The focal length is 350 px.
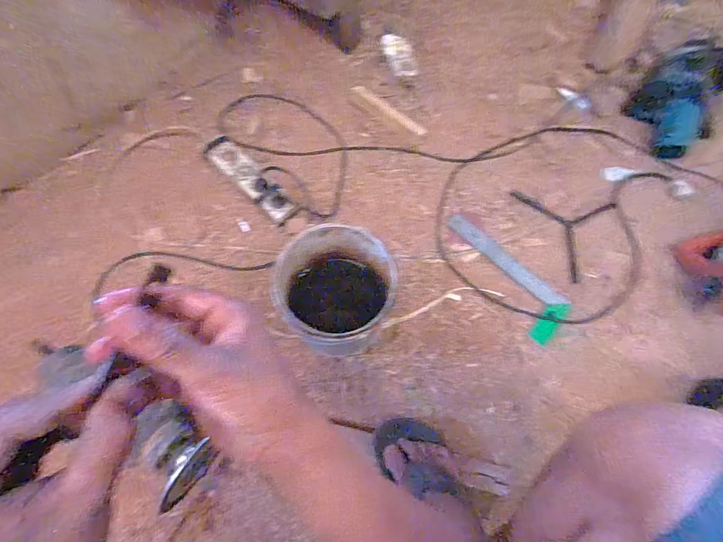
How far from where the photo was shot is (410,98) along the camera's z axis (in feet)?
3.081

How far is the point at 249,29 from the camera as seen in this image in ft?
2.989

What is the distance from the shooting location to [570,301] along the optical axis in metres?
0.725

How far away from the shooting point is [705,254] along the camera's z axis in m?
0.711

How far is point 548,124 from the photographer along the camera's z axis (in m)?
0.905

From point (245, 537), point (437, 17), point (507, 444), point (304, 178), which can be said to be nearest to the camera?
point (245, 537)

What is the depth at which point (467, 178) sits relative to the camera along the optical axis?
2.725 ft

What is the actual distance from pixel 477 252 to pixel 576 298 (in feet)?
0.735

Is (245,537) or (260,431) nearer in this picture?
(260,431)

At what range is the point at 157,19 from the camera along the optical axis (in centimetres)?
84.1

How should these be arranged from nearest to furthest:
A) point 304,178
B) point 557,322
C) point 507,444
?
point 507,444 → point 557,322 → point 304,178

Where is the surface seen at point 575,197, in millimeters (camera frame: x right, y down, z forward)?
(515, -176, 836)

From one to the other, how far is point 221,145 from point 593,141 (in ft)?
2.980

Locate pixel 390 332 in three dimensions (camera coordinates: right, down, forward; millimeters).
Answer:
(55, 118, 666)

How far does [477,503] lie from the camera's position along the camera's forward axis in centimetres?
53.4

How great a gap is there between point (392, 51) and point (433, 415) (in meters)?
0.949

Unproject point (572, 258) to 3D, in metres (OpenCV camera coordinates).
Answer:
(0.463, -0.028, 0.763)

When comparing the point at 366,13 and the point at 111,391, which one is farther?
the point at 366,13

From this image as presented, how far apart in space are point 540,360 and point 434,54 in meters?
0.877

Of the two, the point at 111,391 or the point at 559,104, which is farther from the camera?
the point at 559,104

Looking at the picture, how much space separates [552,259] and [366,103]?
0.612m

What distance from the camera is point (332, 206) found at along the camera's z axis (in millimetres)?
786

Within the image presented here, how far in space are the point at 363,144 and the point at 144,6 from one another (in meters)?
0.601
